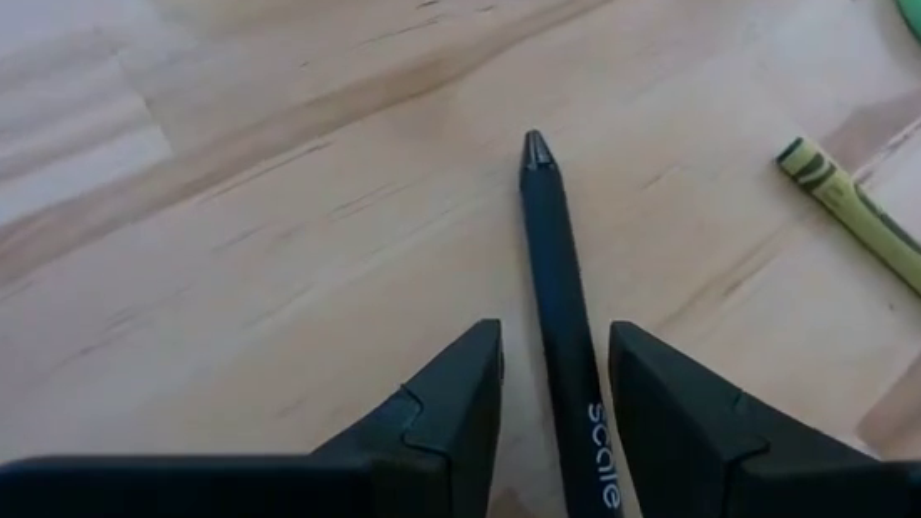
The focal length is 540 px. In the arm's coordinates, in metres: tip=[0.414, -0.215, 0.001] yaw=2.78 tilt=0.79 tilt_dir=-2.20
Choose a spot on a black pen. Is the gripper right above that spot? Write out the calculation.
Black pen: pixel (565, 352)
Where the gripper would land: (558, 351)
Offset right in the image ≈ 0.001 m
Offset up in the image ≈ -0.001 m
Image right, in the arm's axes = (cos(yaw), sin(yaw)) = (cos(2.78), sin(2.78)) = (-0.935, 0.354)
Image up, in the arm's axes = (-sin(yaw), cos(yaw)) = (-0.354, -0.935)
Move = offset right · image right + offset up · image up = 0.001 · (-0.935, 0.354) + (-0.001) · (-0.354, -0.935) = (-0.001, 0.001) m
New position = tip + move = (0.414, -0.215) + (-0.001, 0.001) = (0.413, -0.214) m
Distance to move = √((-0.001)² + 0.001²) = 0.001 m
Lined up (within 0.02 m)? 0.001 < 0.02, so yes
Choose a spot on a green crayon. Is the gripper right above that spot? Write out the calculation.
Green crayon: pixel (900, 260)
Where the gripper would land: (558, 351)
Offset right in the image ≈ 0.094 m
Offset up in the image ≈ 0.028 m
Image right, in the arm's axes = (cos(yaw), sin(yaw)) = (cos(2.78), sin(2.78)) = (-0.935, 0.354)
Image up, in the arm's axes = (-sin(yaw), cos(yaw)) = (-0.354, -0.935)
Move = offset right · image right + offset up · image up = 0.094 · (-0.935, 0.354) + 0.028 · (-0.354, -0.935) = (-0.098, 0.007) m
New position = tip + move = (0.414, -0.215) + (-0.098, 0.007) = (0.316, -0.208) m
Distance to move = √((-0.098)² + 0.007²) = 0.098 m
Lined up (within 0.02 m)? 0.098 ≥ 0.02, so no
